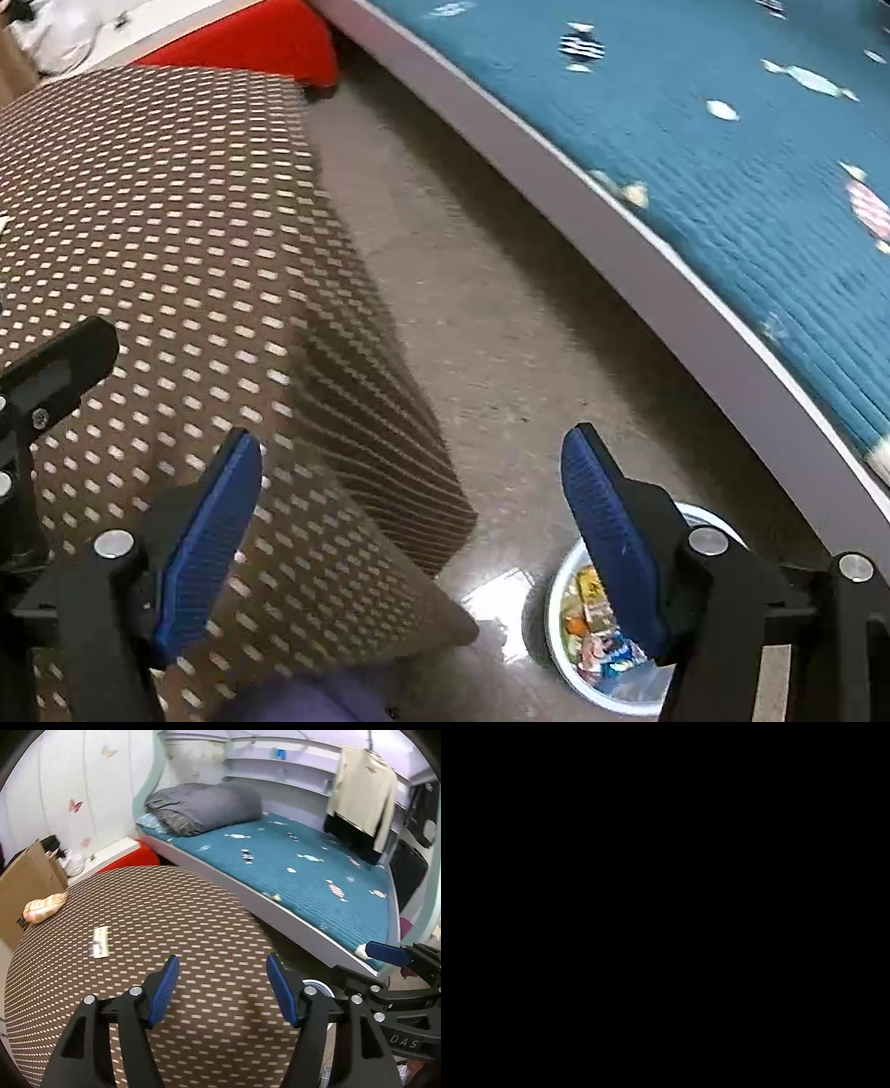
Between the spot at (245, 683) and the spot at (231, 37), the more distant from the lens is the spot at (231, 37).
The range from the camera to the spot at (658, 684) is 0.638 m.
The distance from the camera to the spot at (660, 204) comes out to 0.571 m.
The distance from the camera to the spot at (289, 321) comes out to 0.204 m.
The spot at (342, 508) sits 0.226 m from the camera.
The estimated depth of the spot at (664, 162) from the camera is 0.599 m.
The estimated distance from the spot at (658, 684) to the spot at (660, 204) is 0.641 m.
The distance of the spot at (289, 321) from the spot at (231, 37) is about 1.249 m.
